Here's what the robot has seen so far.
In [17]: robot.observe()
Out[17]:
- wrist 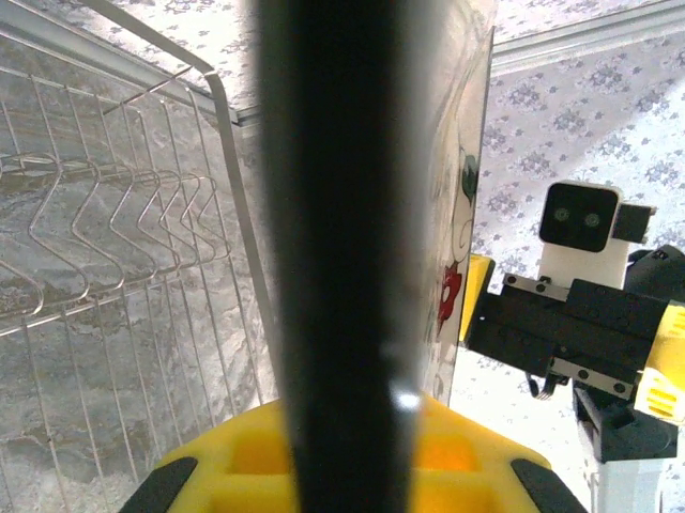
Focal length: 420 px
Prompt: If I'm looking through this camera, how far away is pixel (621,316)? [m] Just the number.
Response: 0.245

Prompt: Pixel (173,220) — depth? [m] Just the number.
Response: 0.485

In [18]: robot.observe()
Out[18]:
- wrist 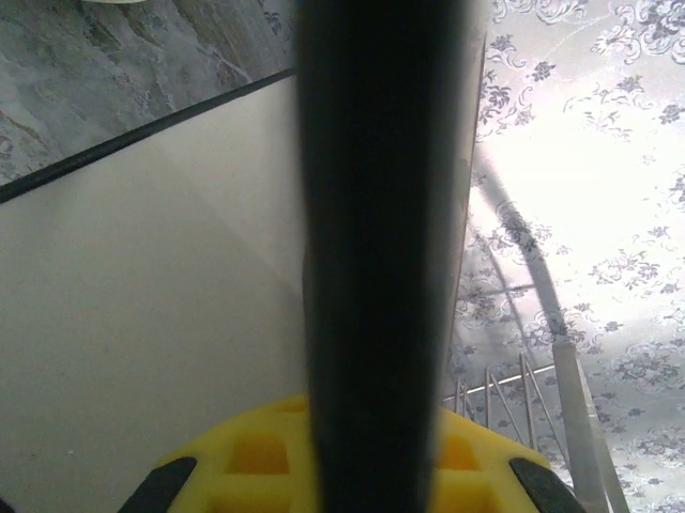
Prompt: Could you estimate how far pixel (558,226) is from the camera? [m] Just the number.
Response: 0.334

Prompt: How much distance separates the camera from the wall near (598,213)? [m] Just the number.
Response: 0.320

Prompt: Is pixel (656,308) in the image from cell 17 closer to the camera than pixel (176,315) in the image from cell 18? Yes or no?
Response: no

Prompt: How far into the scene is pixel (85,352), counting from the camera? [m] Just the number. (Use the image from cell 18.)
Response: 0.123

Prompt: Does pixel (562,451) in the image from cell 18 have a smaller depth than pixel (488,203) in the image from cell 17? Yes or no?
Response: yes

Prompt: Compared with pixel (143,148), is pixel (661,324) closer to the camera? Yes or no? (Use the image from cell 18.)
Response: no

